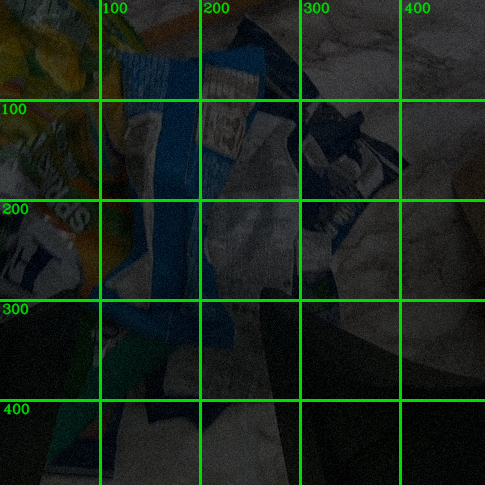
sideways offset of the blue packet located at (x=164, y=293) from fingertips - 0.2 cm to the left
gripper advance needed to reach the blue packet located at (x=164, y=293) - 0.7 cm
